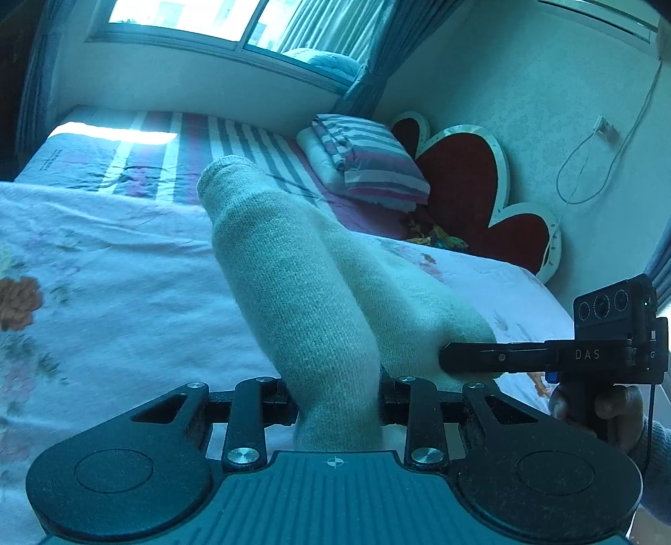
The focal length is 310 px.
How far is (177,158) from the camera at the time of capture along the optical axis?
40.68 inches

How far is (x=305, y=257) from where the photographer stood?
0.120m

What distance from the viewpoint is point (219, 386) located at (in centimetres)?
24.9

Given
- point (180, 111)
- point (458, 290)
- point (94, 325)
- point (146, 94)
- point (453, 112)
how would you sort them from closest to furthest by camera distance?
point (94, 325), point (458, 290), point (146, 94), point (180, 111), point (453, 112)

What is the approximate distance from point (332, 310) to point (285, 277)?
22 mm

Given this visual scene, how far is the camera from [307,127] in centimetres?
165.8

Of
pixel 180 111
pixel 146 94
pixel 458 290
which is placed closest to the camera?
pixel 458 290

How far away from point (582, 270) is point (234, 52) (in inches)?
81.07

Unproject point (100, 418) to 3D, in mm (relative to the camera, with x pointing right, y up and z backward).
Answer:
(-178, -96, -173)

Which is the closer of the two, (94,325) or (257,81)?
(94,325)

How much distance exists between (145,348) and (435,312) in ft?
0.766

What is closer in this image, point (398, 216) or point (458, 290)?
point (458, 290)

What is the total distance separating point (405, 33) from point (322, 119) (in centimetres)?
81.7

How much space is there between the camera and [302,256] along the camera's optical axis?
0.395ft

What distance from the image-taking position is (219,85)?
4.557 ft

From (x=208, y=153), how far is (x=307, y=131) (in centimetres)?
68.8

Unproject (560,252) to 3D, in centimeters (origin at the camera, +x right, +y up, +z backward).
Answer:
(99.0, 17.2, -111.9)

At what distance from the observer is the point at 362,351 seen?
10.4 cm

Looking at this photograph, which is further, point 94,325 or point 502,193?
point 502,193

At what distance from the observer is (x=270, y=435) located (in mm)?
233

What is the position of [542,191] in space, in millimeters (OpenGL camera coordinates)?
(1014, 491, -1241)

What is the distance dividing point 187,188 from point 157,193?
11.5cm

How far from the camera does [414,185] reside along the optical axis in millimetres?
1482
